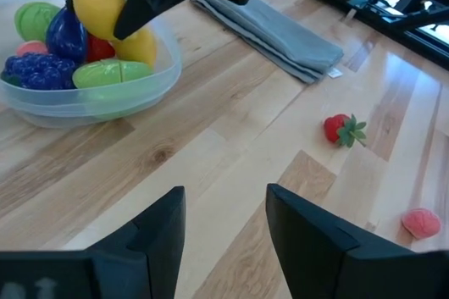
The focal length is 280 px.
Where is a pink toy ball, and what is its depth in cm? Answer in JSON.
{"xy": [421, 222], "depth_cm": 25.6}
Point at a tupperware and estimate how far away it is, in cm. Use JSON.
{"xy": [52, 108], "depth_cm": 19.9}
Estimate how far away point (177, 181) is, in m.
0.24
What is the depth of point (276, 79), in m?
0.37
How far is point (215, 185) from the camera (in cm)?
24.4
